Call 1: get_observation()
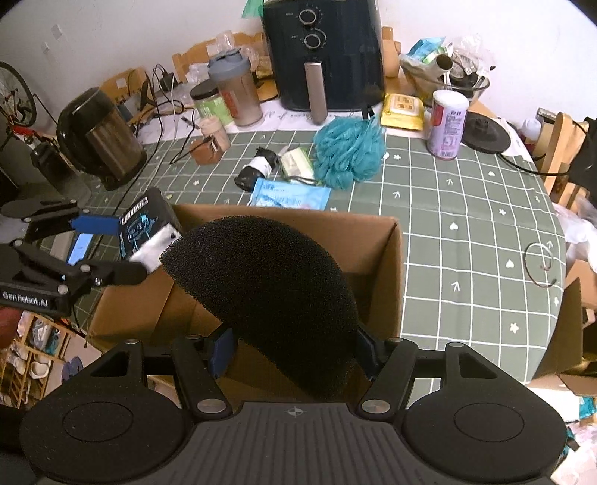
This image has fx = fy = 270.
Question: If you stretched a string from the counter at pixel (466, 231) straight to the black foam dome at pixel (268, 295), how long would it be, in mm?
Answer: 391 millimeters.

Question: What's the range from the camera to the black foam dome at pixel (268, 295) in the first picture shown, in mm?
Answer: 98 millimeters.

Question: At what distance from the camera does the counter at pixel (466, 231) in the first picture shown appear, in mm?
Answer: 372 millimeters.

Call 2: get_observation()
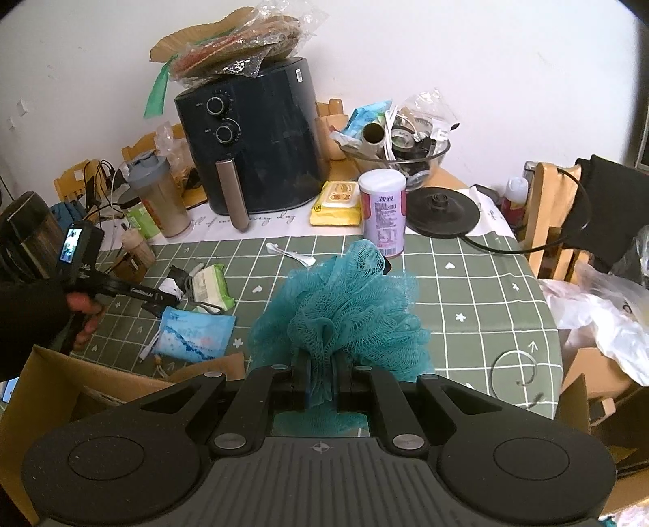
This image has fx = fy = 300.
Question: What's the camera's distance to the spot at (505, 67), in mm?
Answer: 530 millimeters.

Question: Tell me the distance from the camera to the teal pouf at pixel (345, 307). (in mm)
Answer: 126 millimeters.

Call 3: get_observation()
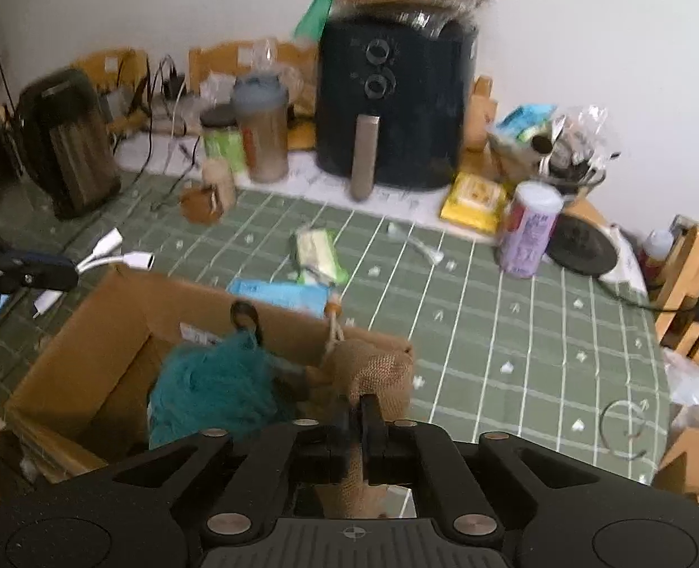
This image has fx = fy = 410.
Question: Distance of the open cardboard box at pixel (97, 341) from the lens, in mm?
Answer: 310 millimeters.

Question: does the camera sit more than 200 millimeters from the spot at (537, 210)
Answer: Yes.

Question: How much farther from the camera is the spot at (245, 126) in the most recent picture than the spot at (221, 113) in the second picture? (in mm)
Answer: 199 millimeters.

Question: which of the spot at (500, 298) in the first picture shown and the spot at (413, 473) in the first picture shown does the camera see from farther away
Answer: The spot at (500, 298) in the first picture shown.

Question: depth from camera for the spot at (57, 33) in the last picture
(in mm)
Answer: 1128 millimeters.

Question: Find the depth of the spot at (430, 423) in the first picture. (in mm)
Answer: 48 millimeters.

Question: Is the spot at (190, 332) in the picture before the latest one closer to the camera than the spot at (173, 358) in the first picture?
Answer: No.

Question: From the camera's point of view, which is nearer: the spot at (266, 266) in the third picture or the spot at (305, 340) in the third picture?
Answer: The spot at (305, 340) in the third picture.

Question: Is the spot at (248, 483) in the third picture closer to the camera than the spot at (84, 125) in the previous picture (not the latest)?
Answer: Yes.

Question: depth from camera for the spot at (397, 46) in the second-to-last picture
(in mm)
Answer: 576 millimeters.

